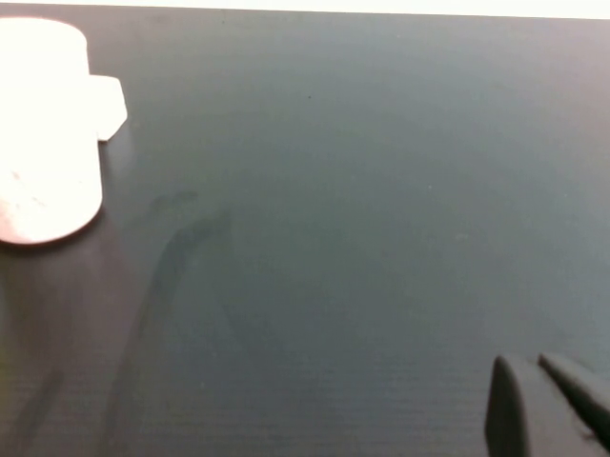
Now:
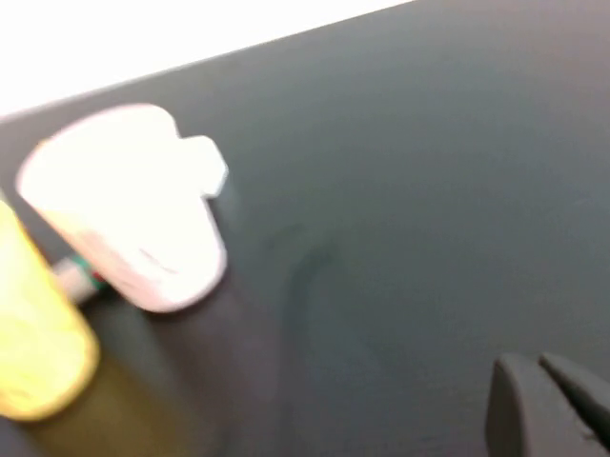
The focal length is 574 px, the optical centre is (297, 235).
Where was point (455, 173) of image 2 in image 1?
[357, 182]
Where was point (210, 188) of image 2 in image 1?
[105, 133]
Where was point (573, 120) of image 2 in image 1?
[472, 163]
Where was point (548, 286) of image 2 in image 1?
[418, 305]
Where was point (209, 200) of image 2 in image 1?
[99, 142]
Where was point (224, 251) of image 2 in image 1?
[101, 197]
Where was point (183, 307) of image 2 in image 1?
[38, 242]
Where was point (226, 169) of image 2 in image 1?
[127, 116]
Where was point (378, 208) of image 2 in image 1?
[276, 196]
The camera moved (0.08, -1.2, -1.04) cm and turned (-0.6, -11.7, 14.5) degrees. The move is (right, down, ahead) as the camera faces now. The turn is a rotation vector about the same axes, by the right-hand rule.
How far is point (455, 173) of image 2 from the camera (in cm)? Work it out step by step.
Same point in image 1: (357, 182)
Lens distortion: small
Without the rotation = (357, 182) rotated by (0.6, 11.7, -14.5) degrees = (462, 145)
Disparity in y = 145 - 173 = -28 px
Pixels from centre = 145 - 235 = -90 px
Depth = (focal length × move down - pixels from centre × move ahead) / disparity = (574 × (-1.2) - (-90) × (-1.04)) / (-28) = (-688.8 - 93.6) / (-28) = -782.4 / (-28) = 27.9 cm
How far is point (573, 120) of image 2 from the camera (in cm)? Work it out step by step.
Same point in image 1: (472, 163)
Lens distortion: small
Without the rotation = (472, 163) rotated by (0.6, 11.7, -14.5) degrees = (582, 90)
Disparity in y = 90 - 120 = -30 px
Pixels from centre = 90 - 235 = -145 px
Depth = (focal length × move down - pixels from centre × move ahead) / disparity = (574 × (-1.2) - (-145) × (-1.04)) / (-30) = (-688.8 - 150.8) / (-30) = -839.6 / (-30) = 28.0 cm
